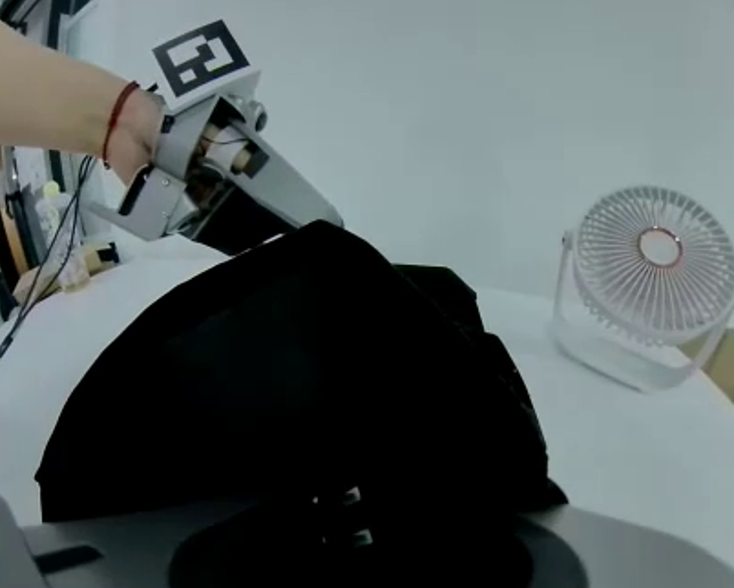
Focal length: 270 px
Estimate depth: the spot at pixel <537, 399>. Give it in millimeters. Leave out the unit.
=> 180
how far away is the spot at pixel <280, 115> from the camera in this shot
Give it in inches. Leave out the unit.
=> 19.6
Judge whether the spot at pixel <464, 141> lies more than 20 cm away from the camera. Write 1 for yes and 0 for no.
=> 1
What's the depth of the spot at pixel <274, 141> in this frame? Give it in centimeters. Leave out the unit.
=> 51.9
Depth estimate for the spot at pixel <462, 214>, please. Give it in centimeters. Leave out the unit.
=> 49.9
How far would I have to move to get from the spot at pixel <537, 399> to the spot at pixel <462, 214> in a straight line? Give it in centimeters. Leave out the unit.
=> 39.5
